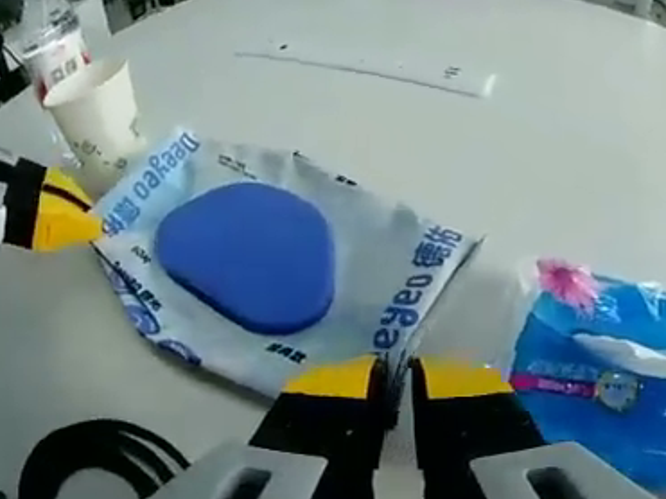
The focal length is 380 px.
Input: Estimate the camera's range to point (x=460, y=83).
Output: 12.1 inches
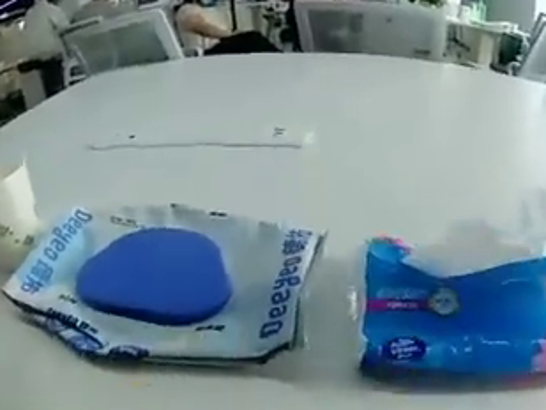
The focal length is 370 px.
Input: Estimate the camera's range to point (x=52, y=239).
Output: 10.0 inches
